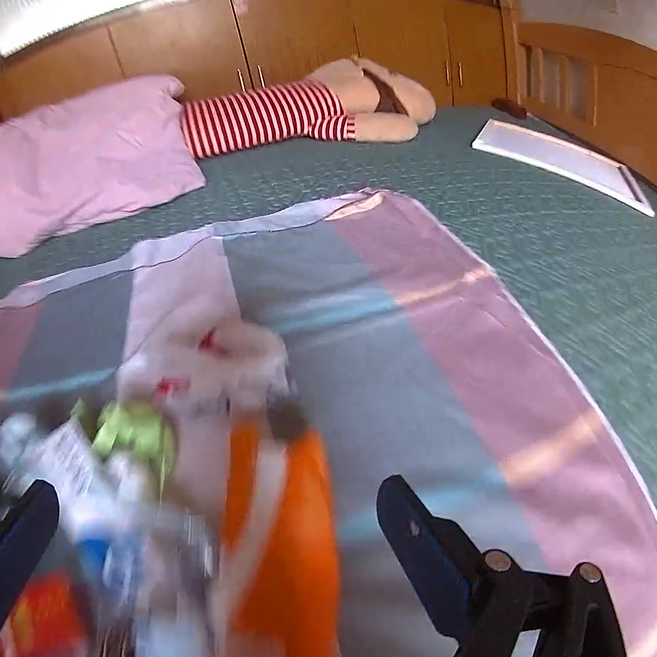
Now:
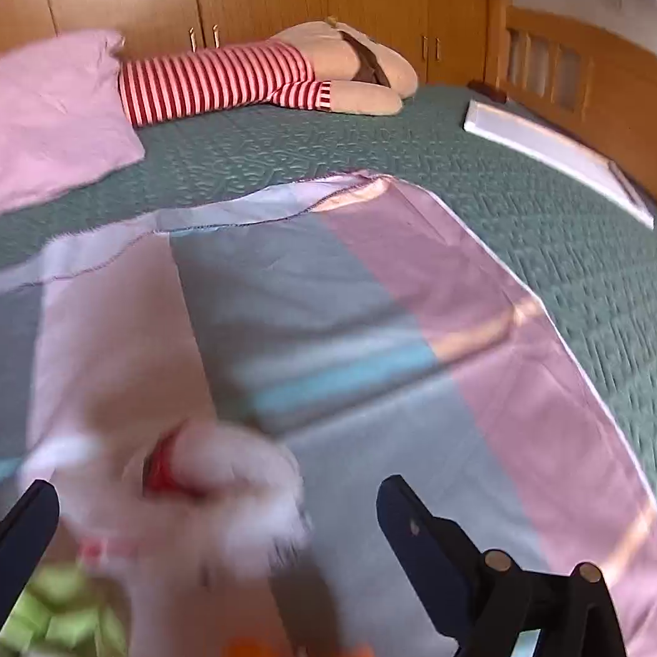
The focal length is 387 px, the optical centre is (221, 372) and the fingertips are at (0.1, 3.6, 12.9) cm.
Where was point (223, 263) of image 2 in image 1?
[257, 255]
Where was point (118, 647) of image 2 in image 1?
[169, 453]
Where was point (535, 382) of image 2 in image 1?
[476, 319]
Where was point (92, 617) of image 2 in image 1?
[155, 429]
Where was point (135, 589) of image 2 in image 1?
[185, 423]
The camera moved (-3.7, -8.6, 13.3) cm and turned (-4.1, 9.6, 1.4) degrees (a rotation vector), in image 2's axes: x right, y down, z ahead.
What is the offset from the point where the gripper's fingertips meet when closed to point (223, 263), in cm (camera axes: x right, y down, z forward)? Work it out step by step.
Same point in image 1: (257, 255)
Lens distortion: too large to triangulate
Depth ≈ 31.7 cm
Right of the camera ≈ 0.2 cm
Down from the camera ≈ -9.1 cm
Offset = (right, down, depth) − fingertips = (0.2, -9.1, 31.7) − (0.1, 3.6, 12.9) = (0.1, -12.7, 18.8) cm
Would closing now pinch that exact spot? no
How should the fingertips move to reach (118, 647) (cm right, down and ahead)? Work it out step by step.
Same point in image 1: (169, 453)
Lens distortion: too large to triangulate
Depth ≈ 13.6 cm
Right of the camera ≈ -4.6 cm
Down from the camera ≈ 12.4 cm
Offset = (right, down, depth) − fingertips = (-4.6, 12.4, 13.6) − (0.1, 3.6, 12.9) = (-4.7, 8.8, 0.7) cm
Would closing now pinch that exact spot? no
